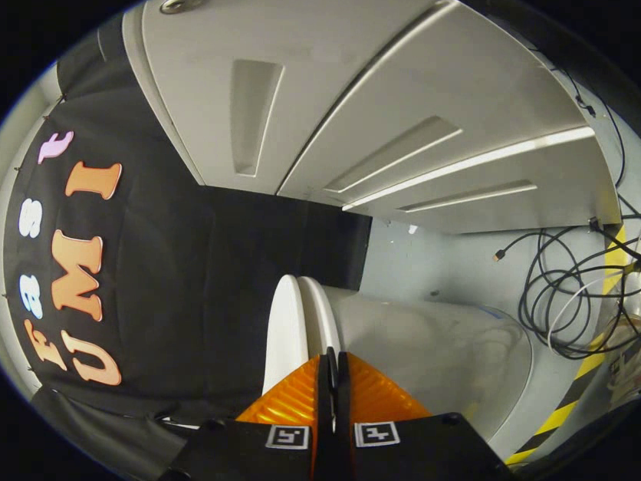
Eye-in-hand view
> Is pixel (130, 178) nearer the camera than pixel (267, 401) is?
Nope
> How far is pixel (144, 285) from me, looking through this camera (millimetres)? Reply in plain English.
Along the camera's viewing axis, pixel (144, 285) is 836 mm out.
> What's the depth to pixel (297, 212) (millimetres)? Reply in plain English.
Pixel (297, 212) is at a depth of 1046 mm.
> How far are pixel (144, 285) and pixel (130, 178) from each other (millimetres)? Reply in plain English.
The distance separating pixel (144, 285) and pixel (130, 178) is roughly 502 mm.
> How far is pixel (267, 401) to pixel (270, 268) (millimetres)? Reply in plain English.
Between pixel (267, 401) and pixel (270, 268), the distance is 973 mm.
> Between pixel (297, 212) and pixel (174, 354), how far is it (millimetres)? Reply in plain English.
distance from pixel (174, 354) to pixel (297, 212) is roughly 952 mm
